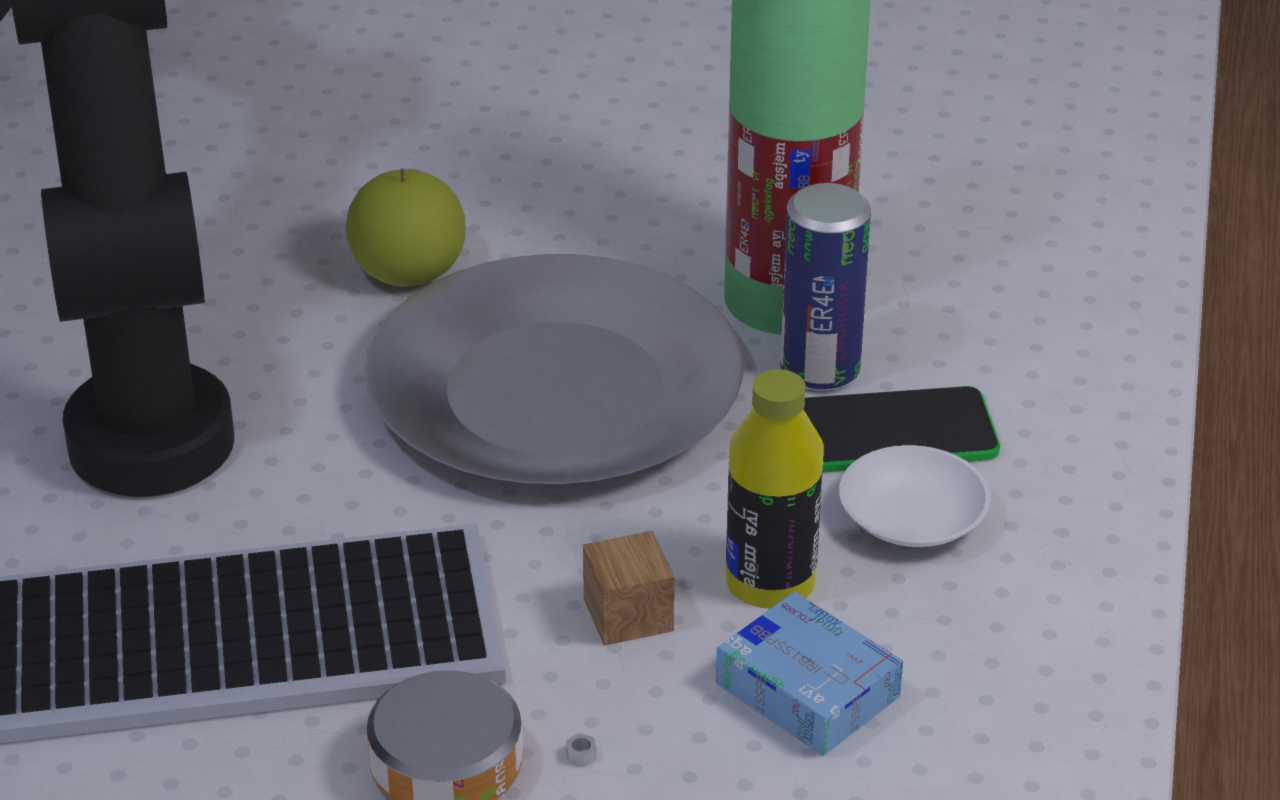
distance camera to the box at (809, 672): 1.50 m.
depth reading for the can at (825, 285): 1.70 m.
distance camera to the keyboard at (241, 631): 1.55 m.
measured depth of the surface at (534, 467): 1.67 m.
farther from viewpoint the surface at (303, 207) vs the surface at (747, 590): The surface at (303, 207).
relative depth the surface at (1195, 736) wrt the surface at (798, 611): 1.22 m.
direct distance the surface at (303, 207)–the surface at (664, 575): 0.51 m.
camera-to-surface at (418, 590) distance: 1.58 m.
